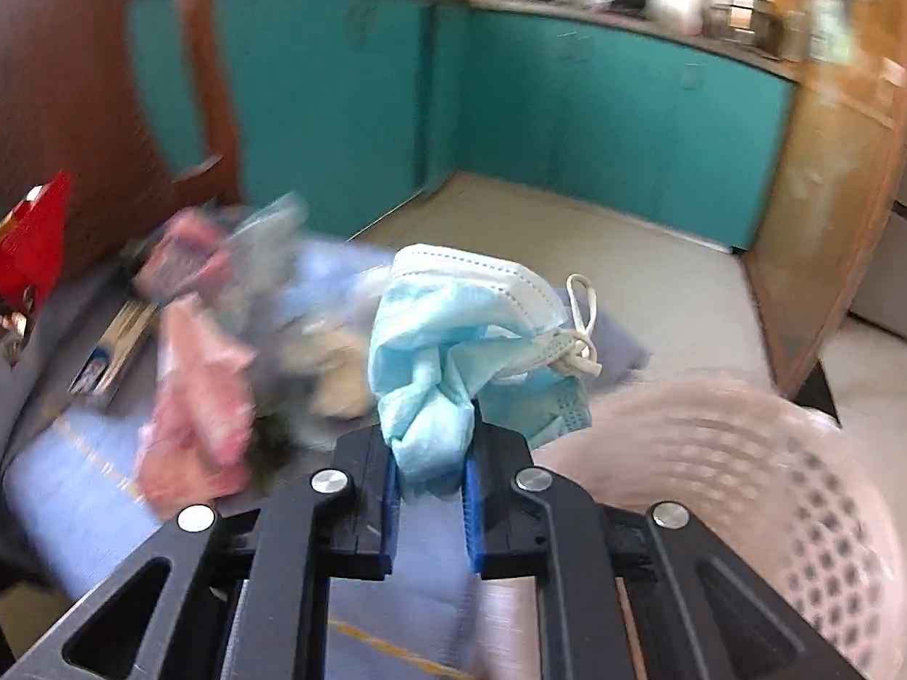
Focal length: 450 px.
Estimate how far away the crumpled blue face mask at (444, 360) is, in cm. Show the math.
True size ≈ 5.4 cm
Opposite edges: (375, 395), (562, 303)
Size in the image = √((562 - 375)² + (395 - 303)²) = 208 px
Depth = focal length · true size / size in the image = 450 · 5.4 / 208 = 11.7 cm
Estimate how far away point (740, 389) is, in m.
0.248
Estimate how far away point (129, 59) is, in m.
0.314
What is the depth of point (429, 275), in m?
0.116
